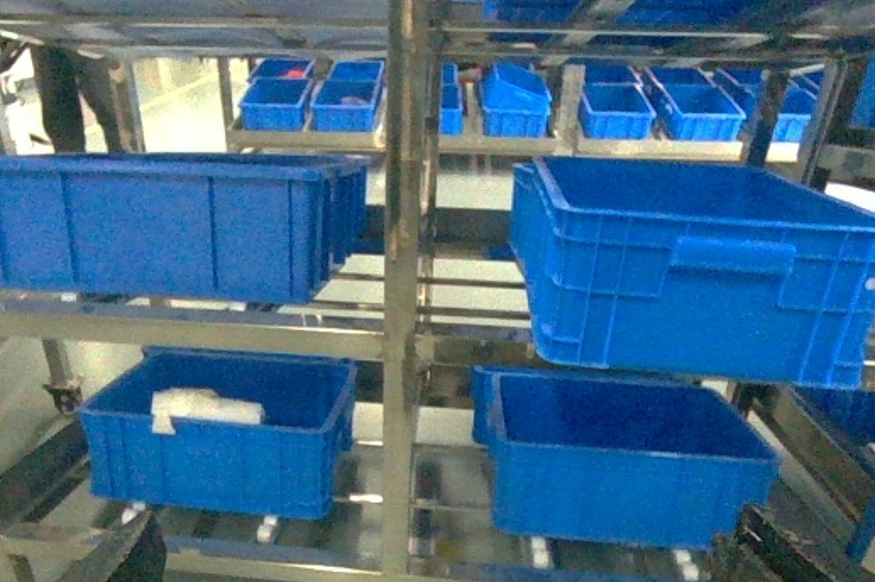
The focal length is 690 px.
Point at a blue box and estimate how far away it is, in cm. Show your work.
Pixel: (654, 472)
Edge pixels: (490, 449), (777, 473)
Apparent size = sqrt((777 - 490)**2 + (473 - 449)**2) = 288 px
Actual size ~ 42.2 cm
Distance from the camera = focal length * actual size / apparent size = 690 * 42.2 / 288 = 101.1 cm
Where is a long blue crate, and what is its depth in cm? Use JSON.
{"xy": [669, 266], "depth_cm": 64.4}
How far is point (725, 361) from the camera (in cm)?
68.5
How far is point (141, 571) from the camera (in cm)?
9.2
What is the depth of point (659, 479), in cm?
105.1
